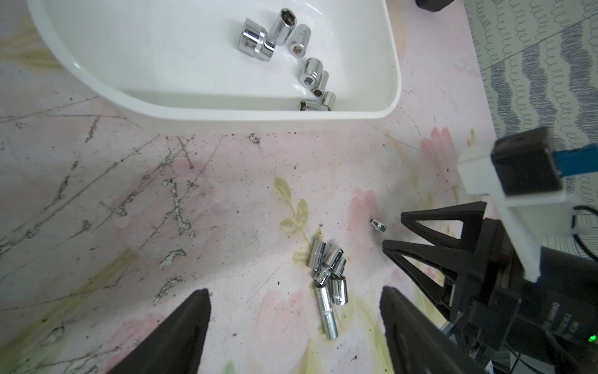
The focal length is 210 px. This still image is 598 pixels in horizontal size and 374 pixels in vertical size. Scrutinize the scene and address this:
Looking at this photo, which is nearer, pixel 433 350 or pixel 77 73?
pixel 433 350

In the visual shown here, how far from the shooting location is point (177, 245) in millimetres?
156

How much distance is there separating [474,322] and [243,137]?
239mm

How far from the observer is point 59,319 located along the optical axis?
12.2cm

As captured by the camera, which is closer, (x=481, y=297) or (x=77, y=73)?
(x=77, y=73)

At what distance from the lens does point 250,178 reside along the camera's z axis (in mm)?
189

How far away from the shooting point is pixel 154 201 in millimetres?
153

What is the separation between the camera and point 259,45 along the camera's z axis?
19.6cm

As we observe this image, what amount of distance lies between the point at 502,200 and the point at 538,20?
0.592 metres

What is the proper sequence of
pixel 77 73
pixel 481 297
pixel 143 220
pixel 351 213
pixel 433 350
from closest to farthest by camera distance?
pixel 433 350 < pixel 77 73 < pixel 143 220 < pixel 481 297 < pixel 351 213

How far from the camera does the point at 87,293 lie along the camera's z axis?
5.10 inches

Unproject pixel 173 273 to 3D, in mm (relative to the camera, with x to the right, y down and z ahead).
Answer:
(-88, 62, 152)

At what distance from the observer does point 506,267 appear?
0.165 meters

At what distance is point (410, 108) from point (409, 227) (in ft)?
0.603

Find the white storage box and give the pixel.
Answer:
[226, 122]

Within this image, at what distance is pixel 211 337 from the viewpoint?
0.157 meters

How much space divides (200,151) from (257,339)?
15.2 cm

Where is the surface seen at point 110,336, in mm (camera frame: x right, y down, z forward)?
(-116, 91, 131)
